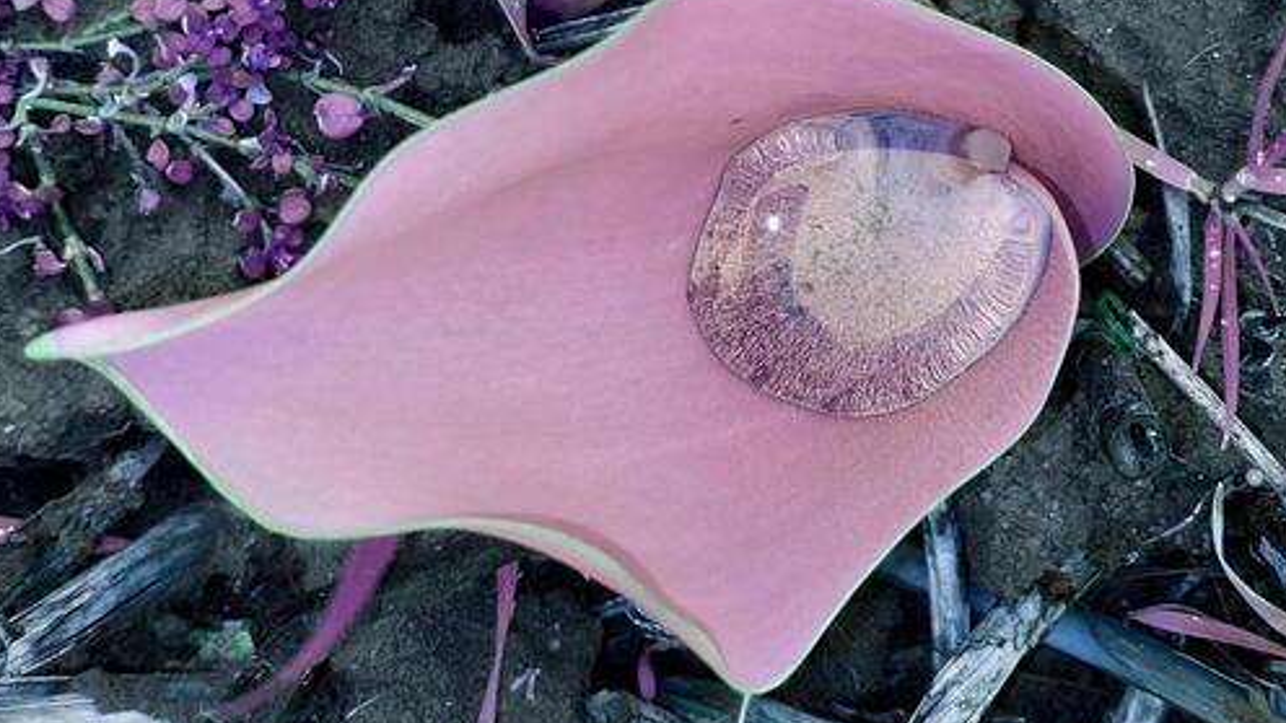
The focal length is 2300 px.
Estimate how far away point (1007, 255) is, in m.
0.14
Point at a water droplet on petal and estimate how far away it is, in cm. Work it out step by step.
Position in the image: (867, 257)
Opposite edges: (693, 314), (1046, 200)
Span in pixels = sqrt((1046 - 693)^2 + (314 - 200)^2) = 371 px
Physical span: about 2.3 cm
Distance from the camera = focal length * physical span / span in pixels = 2300 * 2.3 / 371 = 14.3 cm
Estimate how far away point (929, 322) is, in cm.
14.5
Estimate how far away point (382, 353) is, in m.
0.12
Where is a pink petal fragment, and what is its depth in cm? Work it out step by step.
Position in the image: (595, 332)
Opposite edges: (175, 434), (1123, 185)
Span in pixels = sqrt((1123 - 175)^2 + (434 - 185)^2) = 980 px
Physical span: about 5.5 cm
Distance from the camera = focal length * physical span / span in pixels = 2300 * 5.5 / 980 = 12.9 cm
